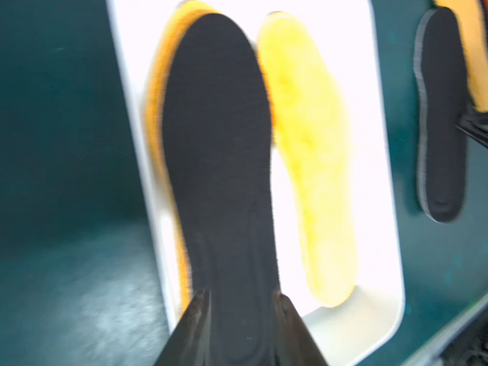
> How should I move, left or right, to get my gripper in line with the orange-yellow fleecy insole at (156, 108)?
Left.
